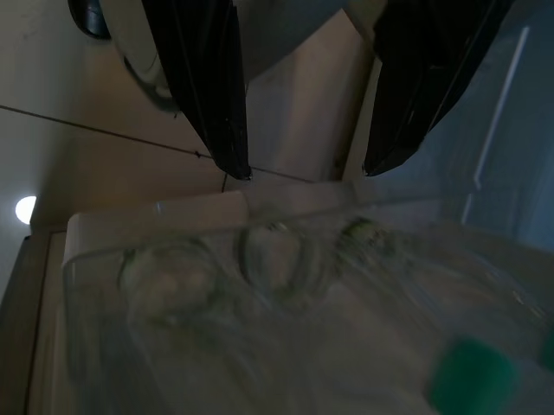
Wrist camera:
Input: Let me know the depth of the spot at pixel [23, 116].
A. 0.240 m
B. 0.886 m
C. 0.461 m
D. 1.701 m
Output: C
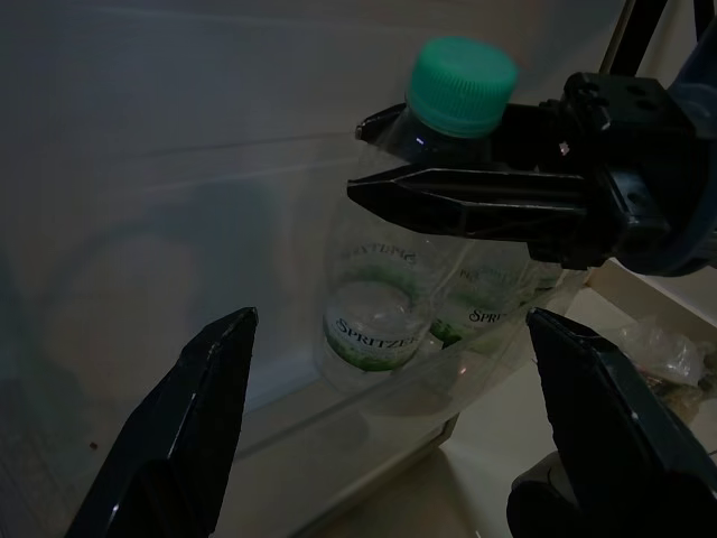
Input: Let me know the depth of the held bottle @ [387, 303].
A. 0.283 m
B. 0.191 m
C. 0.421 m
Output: B
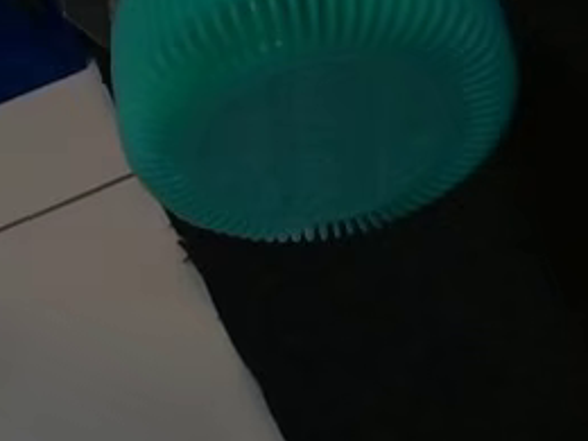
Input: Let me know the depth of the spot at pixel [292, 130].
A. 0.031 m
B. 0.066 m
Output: B
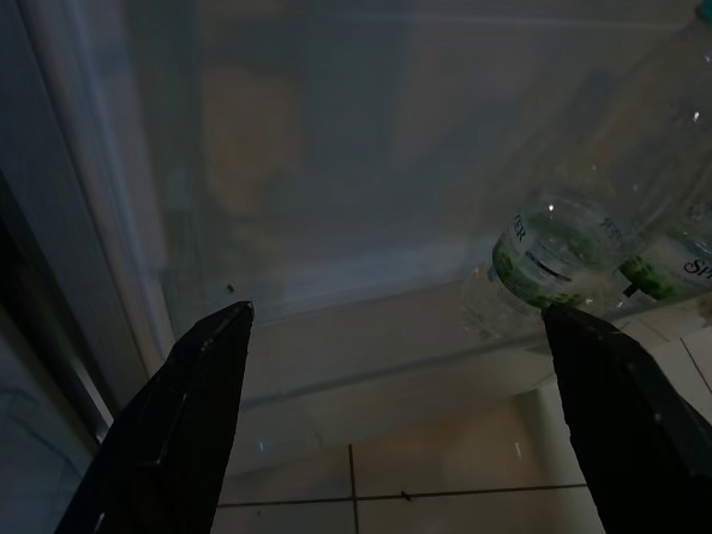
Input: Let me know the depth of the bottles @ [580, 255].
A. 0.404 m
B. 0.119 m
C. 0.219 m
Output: C
